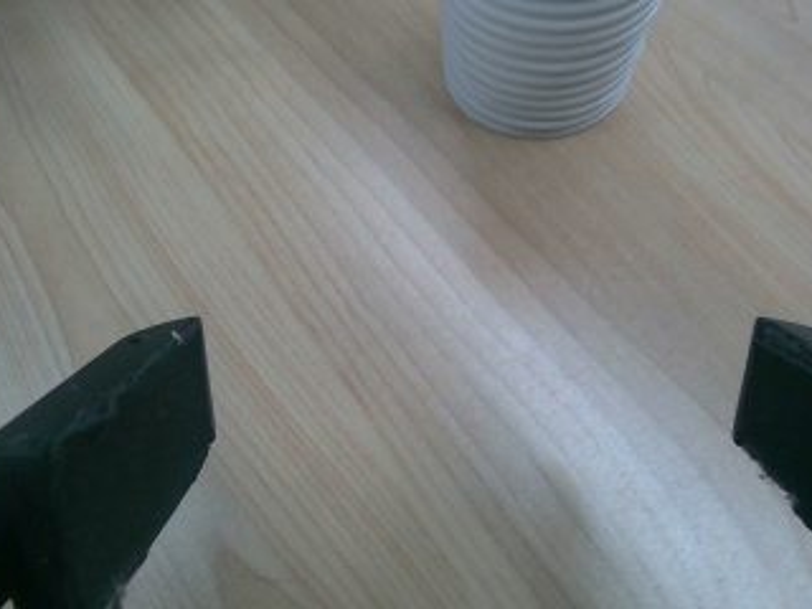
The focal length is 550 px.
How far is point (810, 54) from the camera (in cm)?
21.1
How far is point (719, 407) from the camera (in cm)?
16.0
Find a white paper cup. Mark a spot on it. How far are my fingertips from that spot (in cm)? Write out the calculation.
Where the fingertips would meet: at (466, 336), depth: about 11.2 cm
White paper cup: at (541, 57), depth: about 16.8 cm
Ahead = object depth - fingertip depth = 16.8 - 11.2 = 5.6 cm
Right of the fingertips: about 2.8 cm
Down from the fingertips: about -8.2 cm
Straight-line distance = sqrt(ahead^2 + right^2 + down^2) = sqrt(5.6^2 + 2.8^2 + (-8.2)^2) = 10.3 cm
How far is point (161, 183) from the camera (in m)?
0.205
